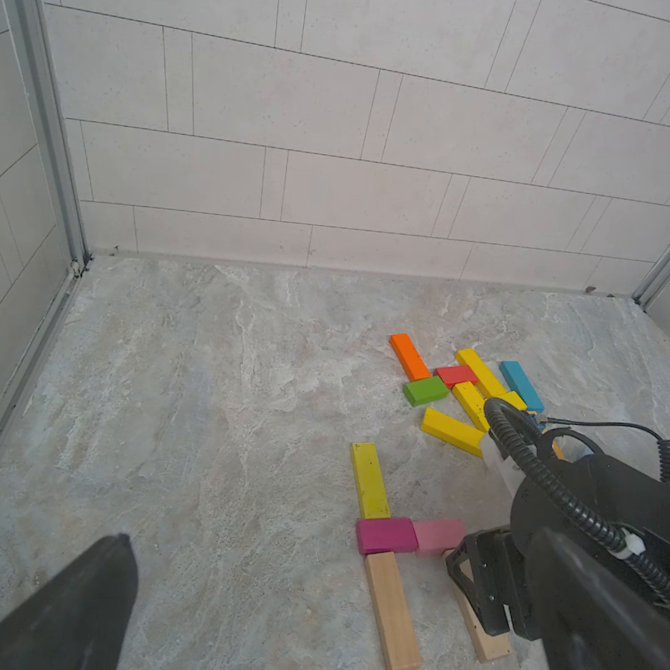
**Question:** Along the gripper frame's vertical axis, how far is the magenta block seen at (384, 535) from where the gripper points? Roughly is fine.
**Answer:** 30 centimetres down

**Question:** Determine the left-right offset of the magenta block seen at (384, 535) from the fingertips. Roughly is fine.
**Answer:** 5 centimetres right

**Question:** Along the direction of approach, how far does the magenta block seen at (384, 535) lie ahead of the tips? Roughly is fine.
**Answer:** 22 centimetres

